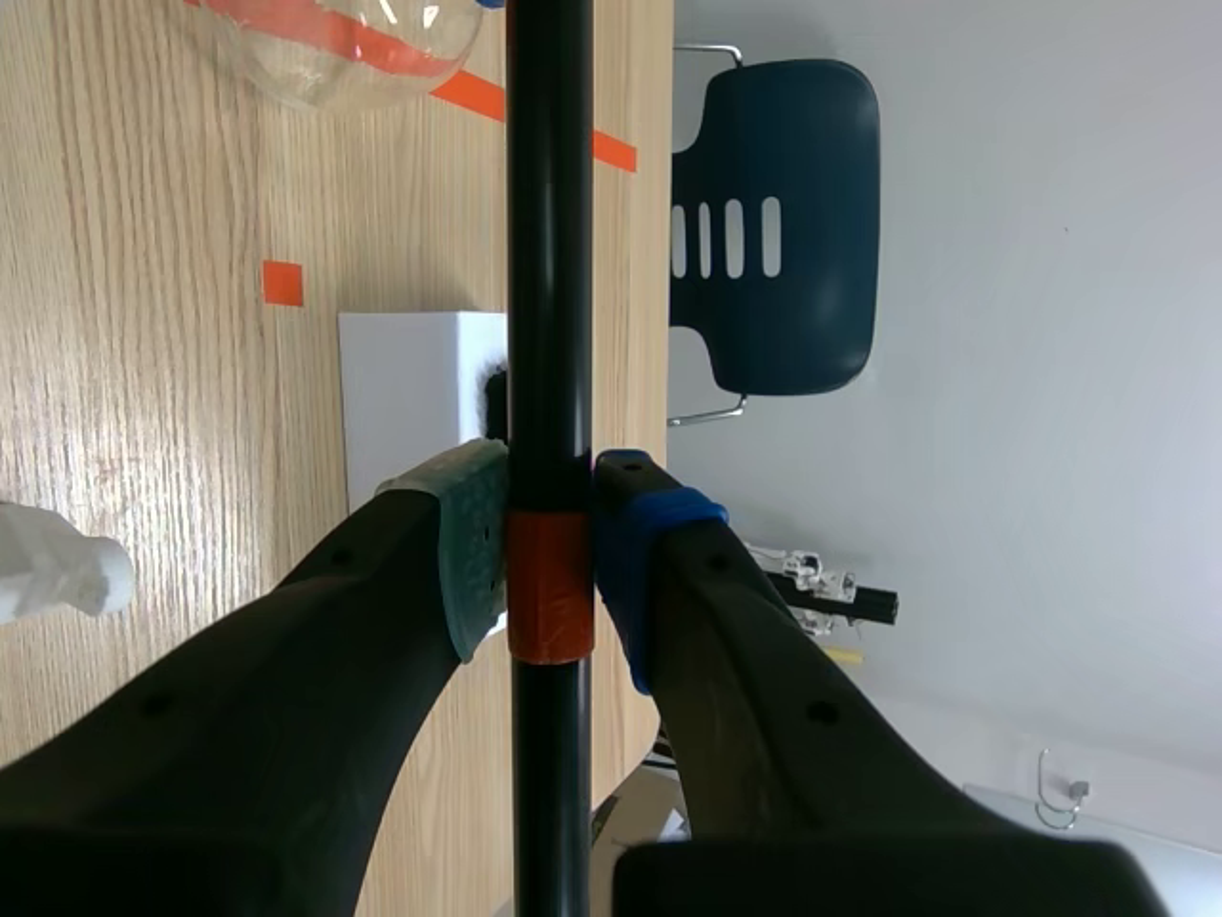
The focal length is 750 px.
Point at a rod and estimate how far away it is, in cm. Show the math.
Location: (550, 287)
Endpoints: (508, 458), (590, 458)
Apparent size = 590 - 508 = 82 px
Real size ≈ 1.3 cm
Distance from the camera = focal length × real size / apparent size = 750 × 1.3 / 82 = 11.9 cm
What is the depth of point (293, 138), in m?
0.328
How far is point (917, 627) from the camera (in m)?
2.104
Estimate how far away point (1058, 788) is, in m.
2.163
